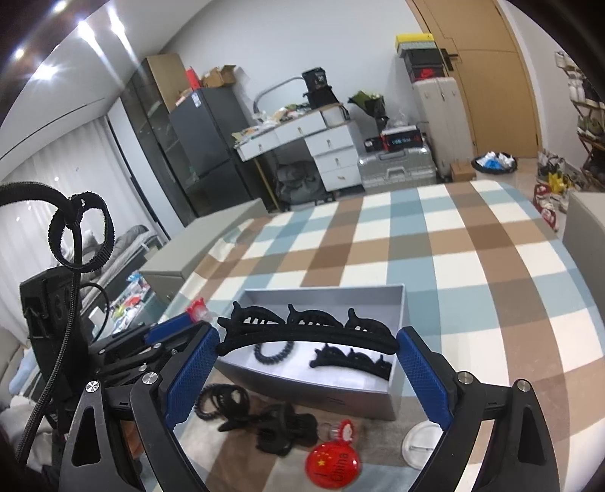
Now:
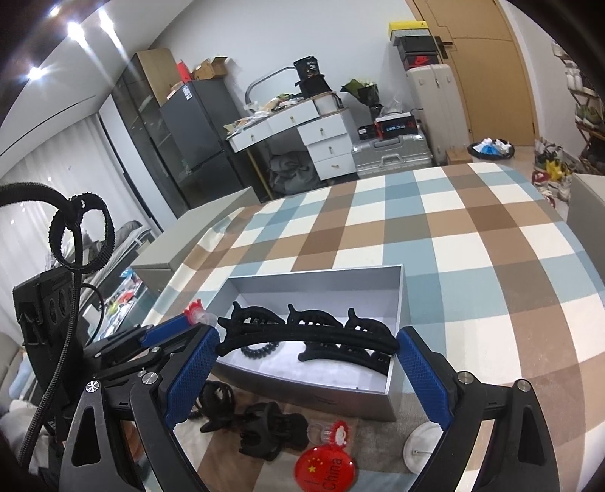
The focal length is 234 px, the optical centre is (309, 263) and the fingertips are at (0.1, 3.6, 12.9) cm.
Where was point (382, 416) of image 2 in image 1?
[384, 415]
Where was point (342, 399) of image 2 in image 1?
[348, 399]
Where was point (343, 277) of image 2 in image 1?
[350, 294]
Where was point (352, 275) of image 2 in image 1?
[359, 292]
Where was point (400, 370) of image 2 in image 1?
[401, 372]
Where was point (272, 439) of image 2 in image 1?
[288, 436]
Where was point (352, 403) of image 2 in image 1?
[358, 402]
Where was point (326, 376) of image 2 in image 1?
[334, 379]
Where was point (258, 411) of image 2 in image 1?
[274, 412]
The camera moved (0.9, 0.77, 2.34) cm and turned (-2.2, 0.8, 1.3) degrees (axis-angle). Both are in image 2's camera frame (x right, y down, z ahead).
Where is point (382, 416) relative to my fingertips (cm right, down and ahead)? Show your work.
In image 1: (384, 415)
Lens distortion: too large to triangulate
Depth by eye ≈ 12.3 cm
Right of the camera ≈ 4.8 cm
Down from the camera ≈ 10.0 cm
Offset = (right, down, depth) - fingertips = (4.8, 10.0, 12.3) - (0.1, 3.6, 12.9) = (4.7, 6.4, -0.6) cm
Would the fingertips close on that exact spot? no
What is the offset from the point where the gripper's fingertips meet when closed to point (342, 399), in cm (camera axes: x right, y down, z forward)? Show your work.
In image 1: (348, 399)
Lens distortion: too large to triangulate
Depth by eye ≈ 11.5 cm
Right of the camera ≈ 1.9 cm
Down from the camera ≈ 7.7 cm
Offset = (right, down, depth) - fingertips = (1.9, 7.7, 11.5) - (0.1, 3.6, 12.9) = (1.8, 4.1, -1.4) cm
Would the fingertips close on that exact spot? no
